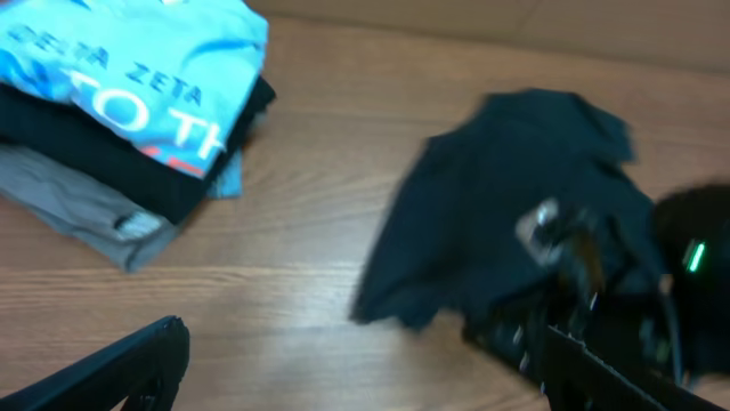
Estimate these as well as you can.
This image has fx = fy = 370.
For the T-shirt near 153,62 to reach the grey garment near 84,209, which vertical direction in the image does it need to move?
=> Down.
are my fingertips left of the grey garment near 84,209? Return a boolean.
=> False
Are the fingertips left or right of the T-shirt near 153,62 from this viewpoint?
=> Right.
